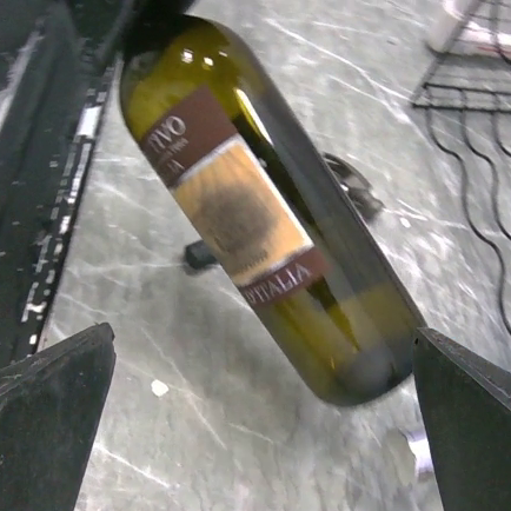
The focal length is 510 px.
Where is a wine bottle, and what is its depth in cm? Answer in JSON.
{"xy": [216, 130], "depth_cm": 22.7}
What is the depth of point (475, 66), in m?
0.557
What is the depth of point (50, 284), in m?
0.328
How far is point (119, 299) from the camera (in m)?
0.337
